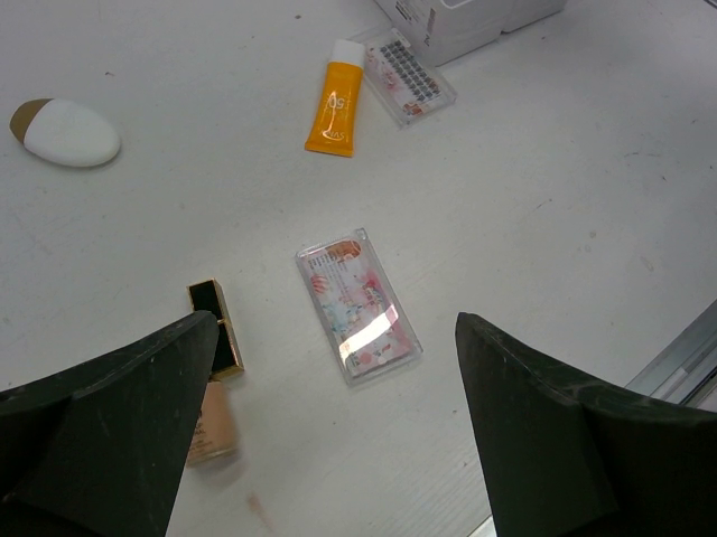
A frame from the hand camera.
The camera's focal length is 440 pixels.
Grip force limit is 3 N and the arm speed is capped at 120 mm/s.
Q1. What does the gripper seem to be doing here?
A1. Picking up small items from a table

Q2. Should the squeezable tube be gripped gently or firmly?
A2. Gently

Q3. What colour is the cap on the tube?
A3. White

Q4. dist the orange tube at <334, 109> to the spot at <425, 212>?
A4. 130 millimeters

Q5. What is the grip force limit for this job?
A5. The grip force limit is 3 N.

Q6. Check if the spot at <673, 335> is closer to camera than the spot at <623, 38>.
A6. yes

